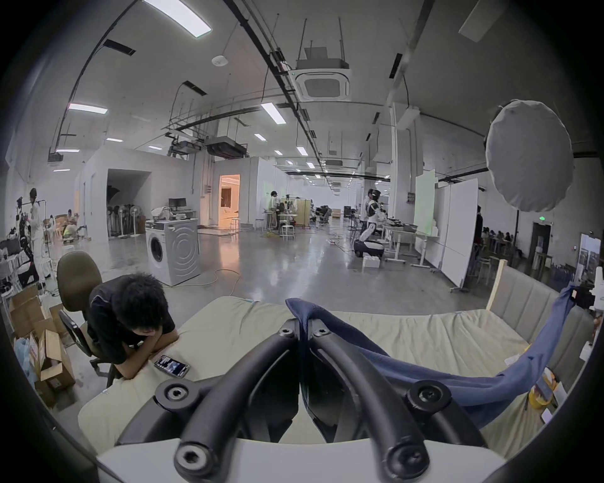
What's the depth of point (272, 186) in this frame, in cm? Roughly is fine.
751 centimeters

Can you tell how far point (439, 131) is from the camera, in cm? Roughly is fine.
475 centimeters

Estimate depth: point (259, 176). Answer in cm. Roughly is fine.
664 centimeters

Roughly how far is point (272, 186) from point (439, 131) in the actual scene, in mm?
7474 millimeters

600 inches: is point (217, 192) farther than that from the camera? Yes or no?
no

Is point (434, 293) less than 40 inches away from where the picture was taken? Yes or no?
no

